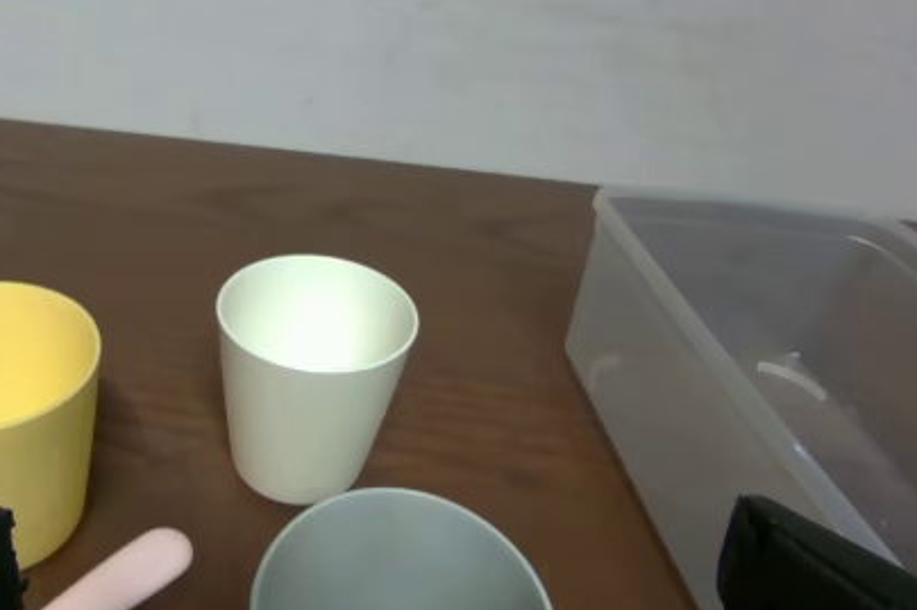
(1) gripper to the grey-blue cup: go left or go right?
Solution: Right
(2) gripper to the container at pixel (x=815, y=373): go left or go right?
Solution: Right
(3) Distance from the jaw tips to the container along the approach axis?
Solution: 0.294 m
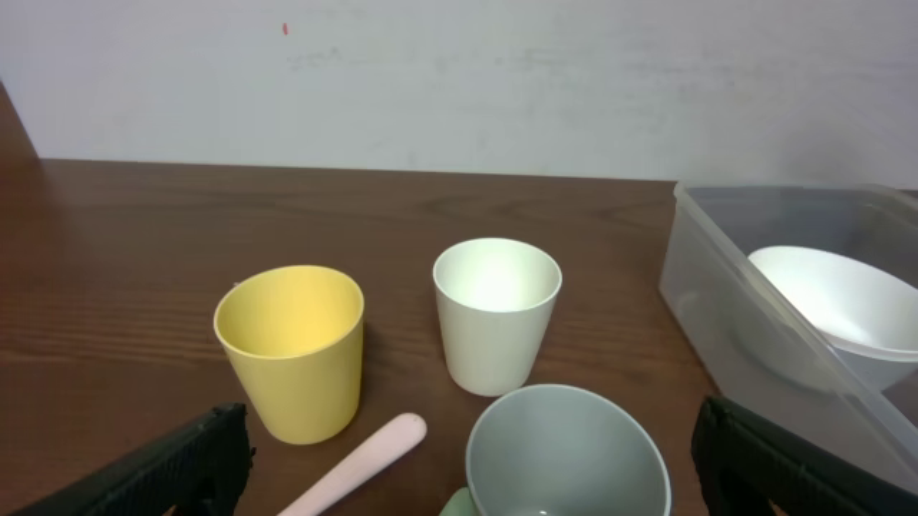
(4) gripper to the container at pixel (x=852, y=221): go left or go right?
Solution: Right
(5) gripper to the grey-blue cup: go left or go right?
Solution: Right
(6) Distance from the jaw tips to the container at pixel (x=852, y=221) along the approach axis?
Solution: 0.280 m
